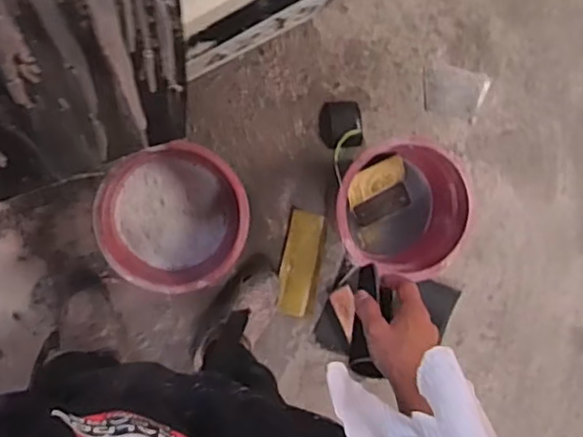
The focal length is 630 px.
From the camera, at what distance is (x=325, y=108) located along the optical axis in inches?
55.63

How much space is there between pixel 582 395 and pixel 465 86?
0.867 metres

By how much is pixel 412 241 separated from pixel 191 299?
0.505 m

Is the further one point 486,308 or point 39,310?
point 486,308

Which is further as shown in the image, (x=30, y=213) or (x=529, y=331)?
(x=529, y=331)

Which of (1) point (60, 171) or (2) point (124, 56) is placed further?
(1) point (60, 171)

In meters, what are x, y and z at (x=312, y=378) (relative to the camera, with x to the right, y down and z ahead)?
(0.047, 0.371, 1.469)

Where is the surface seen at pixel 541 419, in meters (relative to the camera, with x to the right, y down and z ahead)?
(0.644, 0.521, 1.661)

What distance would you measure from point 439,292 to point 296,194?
427mm

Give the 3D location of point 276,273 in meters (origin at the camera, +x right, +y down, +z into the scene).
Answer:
(-0.035, 0.124, 1.424)

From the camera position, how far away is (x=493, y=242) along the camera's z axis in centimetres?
154.4

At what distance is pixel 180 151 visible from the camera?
3.859 ft

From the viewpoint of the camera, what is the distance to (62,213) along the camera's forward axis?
134.0 centimetres

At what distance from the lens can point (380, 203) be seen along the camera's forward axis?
136.7 cm

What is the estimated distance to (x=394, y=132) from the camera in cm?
146.2

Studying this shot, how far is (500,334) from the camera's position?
160.1cm

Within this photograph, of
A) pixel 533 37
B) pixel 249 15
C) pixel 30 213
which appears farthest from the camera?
pixel 533 37

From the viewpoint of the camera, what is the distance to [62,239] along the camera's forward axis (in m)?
1.350

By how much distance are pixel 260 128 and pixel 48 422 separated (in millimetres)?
1160

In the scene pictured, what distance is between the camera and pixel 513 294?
5.165 feet

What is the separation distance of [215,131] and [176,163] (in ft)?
0.498

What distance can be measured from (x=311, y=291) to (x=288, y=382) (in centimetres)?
21.5

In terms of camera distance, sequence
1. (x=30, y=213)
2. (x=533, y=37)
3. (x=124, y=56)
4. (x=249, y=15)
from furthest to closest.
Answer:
(x=533, y=37) > (x=30, y=213) > (x=249, y=15) > (x=124, y=56)
